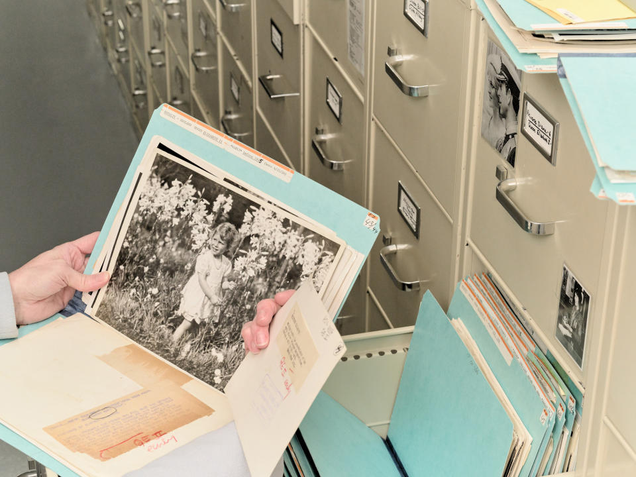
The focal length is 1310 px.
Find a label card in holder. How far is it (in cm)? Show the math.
Pixel: (540, 128)
Edges: (524, 93), (556, 164)
Size in pixels = √((556 − 524)² + (164 − 93)²) = 78 px
Real size ≈ 8.1 cm
Depth = focal length × real size / size in pixels = 1310 × 8.1 / 78 = 136.0 cm
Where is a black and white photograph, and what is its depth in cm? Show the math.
Pixel: (205, 265)
Edges: (98, 317), (301, 220)
Size in pixels = √((301 − 98)² + (317 − 220)²) = 225 px
Real size ≈ 26.4 cm
Depth = focal length × real size / size in pixels = 1310 × 26.4 / 225 = 153.7 cm
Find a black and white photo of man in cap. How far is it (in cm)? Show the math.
Pixel: (500, 103)
Edges: (496, 45), (512, 165)
Size in pixels = √((512 − 496)² + (165 − 45)²) = 121 px
Real size ≈ 13.6 cm
Depth = focal length × real size / size in pixels = 1310 × 13.6 / 121 = 147.2 cm
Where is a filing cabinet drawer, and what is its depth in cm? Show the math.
Pixel: (540, 206)
Edges: (532, 76), (556, 346)
Size in pixels = √((556 − 532)² + (346 − 76)²) = 271 px
Real size ≈ 29.0 cm
Depth = focal length × real size / size in pixels = 1310 × 29.0 / 271 = 140.2 cm
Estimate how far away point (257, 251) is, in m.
1.527
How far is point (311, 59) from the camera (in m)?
2.259
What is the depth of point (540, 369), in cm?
143.2
